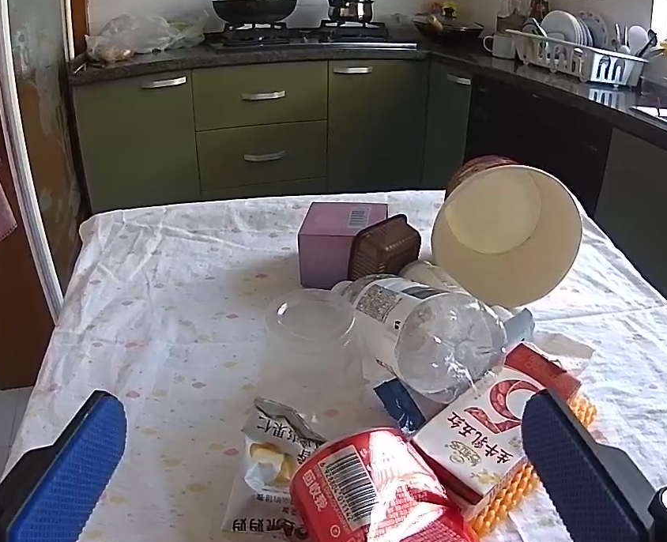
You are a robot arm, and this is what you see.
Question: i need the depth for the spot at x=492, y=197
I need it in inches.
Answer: 15.9

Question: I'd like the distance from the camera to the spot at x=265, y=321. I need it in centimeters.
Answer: 40.5

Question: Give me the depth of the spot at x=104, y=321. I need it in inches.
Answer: 15.4

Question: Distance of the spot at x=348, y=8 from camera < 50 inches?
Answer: no

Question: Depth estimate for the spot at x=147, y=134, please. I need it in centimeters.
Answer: 147.7

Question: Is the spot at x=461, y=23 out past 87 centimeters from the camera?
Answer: yes

